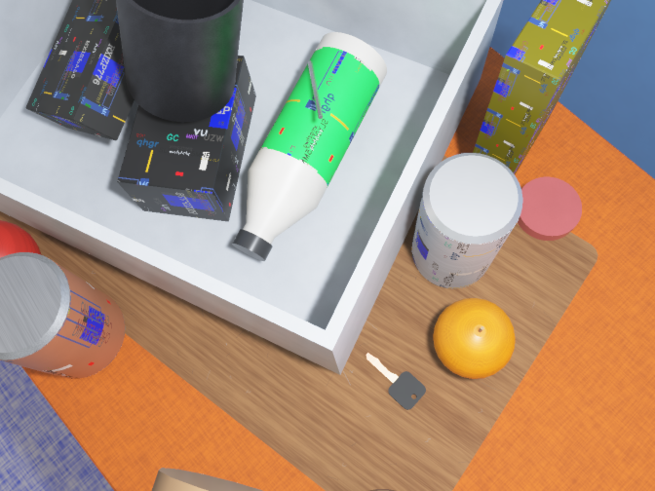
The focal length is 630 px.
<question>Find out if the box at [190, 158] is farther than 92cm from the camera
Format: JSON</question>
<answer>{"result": false}</answer>
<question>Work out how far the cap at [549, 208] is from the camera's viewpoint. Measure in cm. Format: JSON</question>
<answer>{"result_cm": 52.6}</answer>
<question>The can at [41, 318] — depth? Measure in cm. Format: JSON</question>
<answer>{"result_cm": 42.0}</answer>
